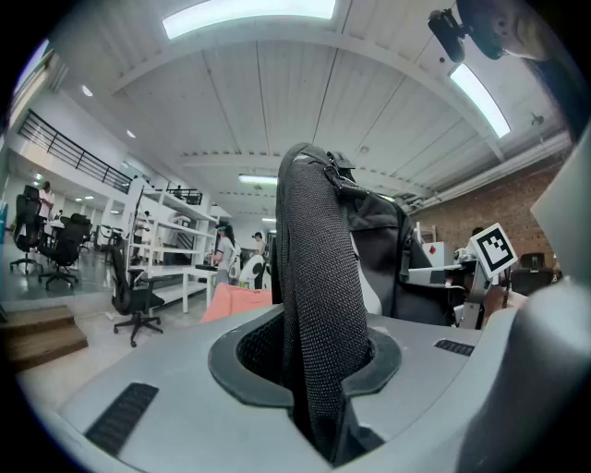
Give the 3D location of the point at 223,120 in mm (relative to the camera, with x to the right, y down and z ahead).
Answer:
(-1075, -1658, 1519)

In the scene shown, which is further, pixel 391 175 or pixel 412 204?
pixel 412 204

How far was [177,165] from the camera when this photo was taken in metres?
2.213

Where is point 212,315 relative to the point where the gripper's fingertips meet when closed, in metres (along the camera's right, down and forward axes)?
(-0.580, 0.481, 0.670)

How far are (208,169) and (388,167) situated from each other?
12.828 ft

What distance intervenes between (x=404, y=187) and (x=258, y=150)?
314.9 centimetres

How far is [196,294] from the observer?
9.011 ft

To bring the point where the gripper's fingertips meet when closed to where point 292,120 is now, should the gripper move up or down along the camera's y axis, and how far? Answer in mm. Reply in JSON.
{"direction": "up", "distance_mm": 1629}

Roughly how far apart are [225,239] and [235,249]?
0.652 ft

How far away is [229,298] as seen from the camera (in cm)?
94.4

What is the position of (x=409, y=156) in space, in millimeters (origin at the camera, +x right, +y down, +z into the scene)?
(1952, -1396, 1867)

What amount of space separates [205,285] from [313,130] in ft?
12.911

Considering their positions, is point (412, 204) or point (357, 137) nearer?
point (357, 137)

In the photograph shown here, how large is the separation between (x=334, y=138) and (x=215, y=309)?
2.507 m

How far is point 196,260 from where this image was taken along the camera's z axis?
328.6 cm

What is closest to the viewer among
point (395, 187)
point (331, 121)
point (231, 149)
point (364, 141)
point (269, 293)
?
point (269, 293)

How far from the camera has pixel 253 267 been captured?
1779mm

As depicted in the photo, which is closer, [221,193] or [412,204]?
[412,204]

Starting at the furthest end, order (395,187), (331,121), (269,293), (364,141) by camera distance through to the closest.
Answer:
(395,187), (364,141), (331,121), (269,293)

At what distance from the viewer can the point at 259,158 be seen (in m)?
2.337

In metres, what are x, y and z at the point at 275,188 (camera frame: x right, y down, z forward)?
(-0.617, -1.300, 3.705)

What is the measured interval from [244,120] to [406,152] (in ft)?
8.592

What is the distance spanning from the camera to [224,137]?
6.078 ft

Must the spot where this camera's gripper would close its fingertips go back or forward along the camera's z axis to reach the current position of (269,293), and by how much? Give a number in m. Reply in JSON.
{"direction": "forward", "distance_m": 0.954}

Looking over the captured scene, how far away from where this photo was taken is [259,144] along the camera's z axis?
206.5 centimetres

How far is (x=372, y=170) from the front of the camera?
8.133ft

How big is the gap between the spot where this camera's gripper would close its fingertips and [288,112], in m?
2.133
